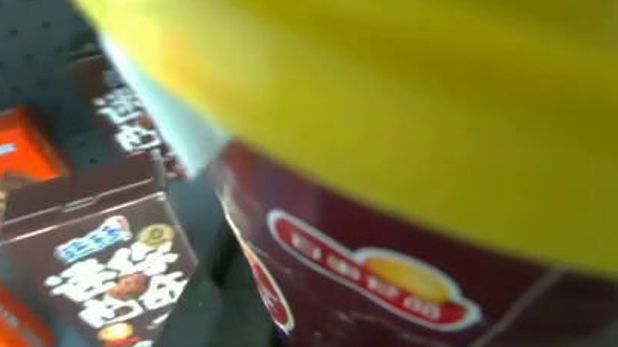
Tell me the distance from the camera to pixel (x=142, y=315). In centimeters, please. Digits only.
Answer: 36
Guess how far pixel (x=78, y=285) is from the lens. In centimeters, please. Digits only.
Answer: 32
Depth ordering question: pixel (x=31, y=6) in front of pixel (x=145, y=264) relative to the camera? Reply YES or NO.
Answer: NO.
Which is more close to camera, pixel (x=43, y=183) or pixel (x=14, y=142)?
Answer: pixel (x=43, y=183)
